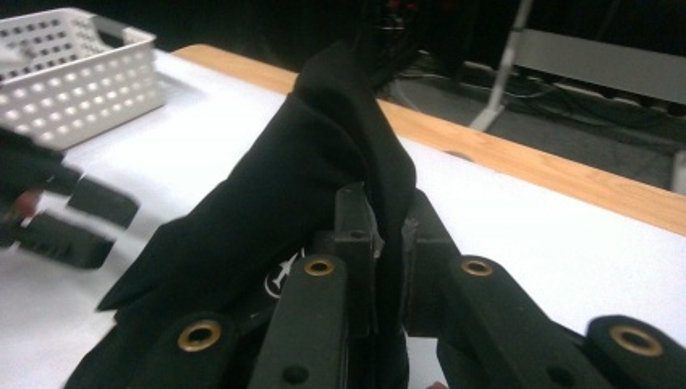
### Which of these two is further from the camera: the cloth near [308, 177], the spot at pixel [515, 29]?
The spot at pixel [515, 29].

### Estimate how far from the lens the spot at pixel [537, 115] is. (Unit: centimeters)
165.1 cm.

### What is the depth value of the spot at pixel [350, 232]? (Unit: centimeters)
8.1 cm.

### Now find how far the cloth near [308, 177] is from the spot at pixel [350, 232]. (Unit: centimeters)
6.0 cm.

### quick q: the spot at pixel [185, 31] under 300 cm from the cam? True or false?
True.

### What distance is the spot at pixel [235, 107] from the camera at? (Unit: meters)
0.453 m.

